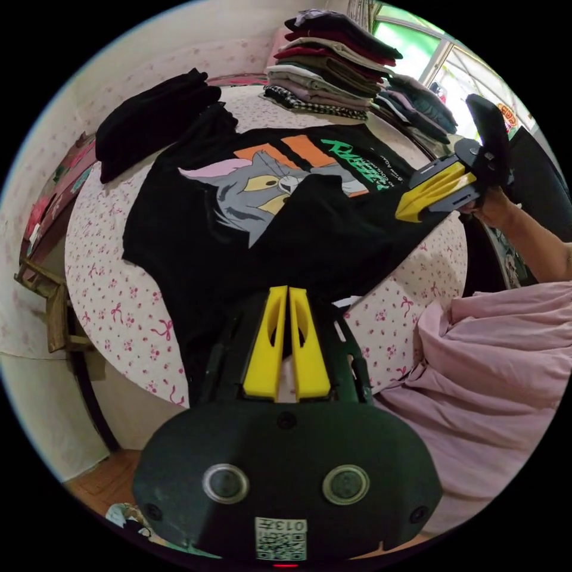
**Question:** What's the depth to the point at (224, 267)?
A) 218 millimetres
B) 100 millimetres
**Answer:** A

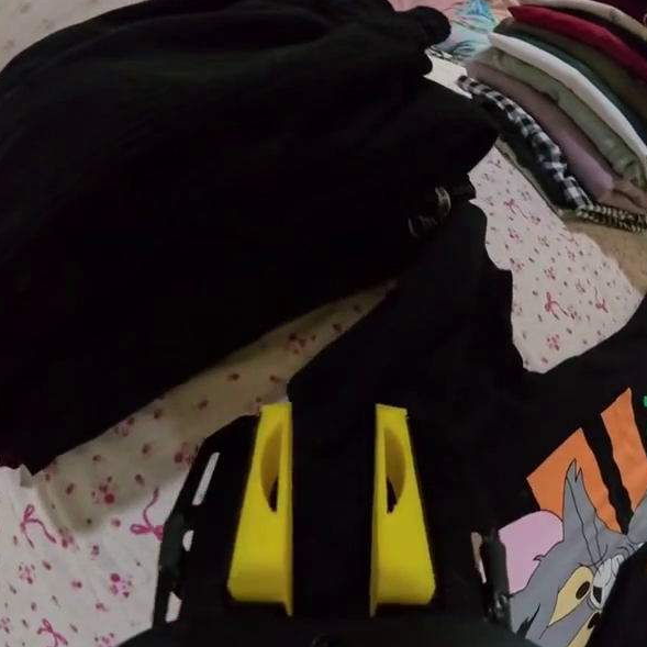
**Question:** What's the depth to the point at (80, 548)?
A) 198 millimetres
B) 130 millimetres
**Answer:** B

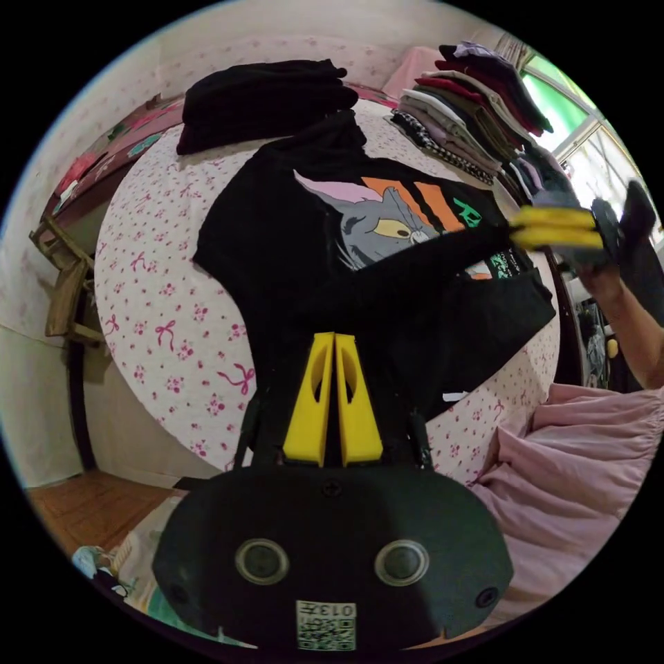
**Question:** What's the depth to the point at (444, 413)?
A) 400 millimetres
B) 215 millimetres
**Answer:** B

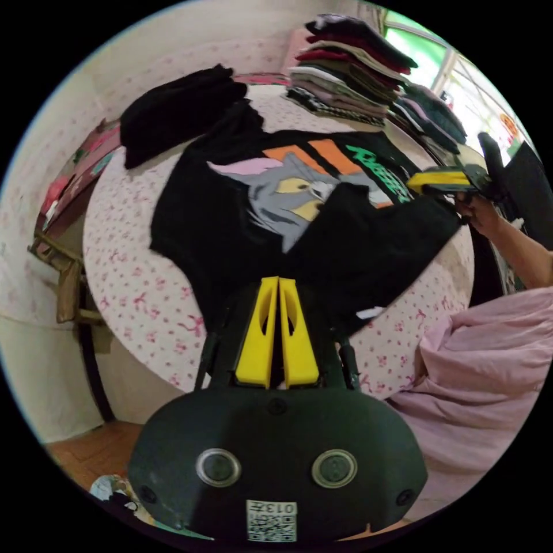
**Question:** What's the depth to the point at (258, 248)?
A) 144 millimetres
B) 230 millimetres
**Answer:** B

